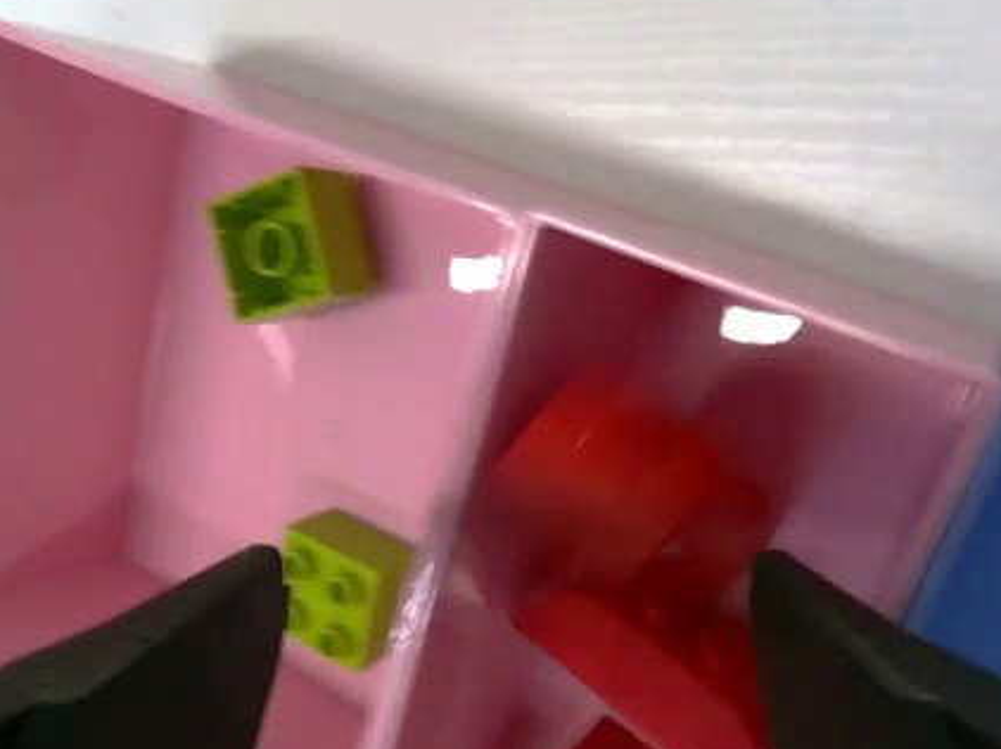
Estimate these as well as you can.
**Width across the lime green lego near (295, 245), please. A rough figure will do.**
Around 4 centimetres, I'd say.

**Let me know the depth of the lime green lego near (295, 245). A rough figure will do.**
It's about 22 centimetres away.

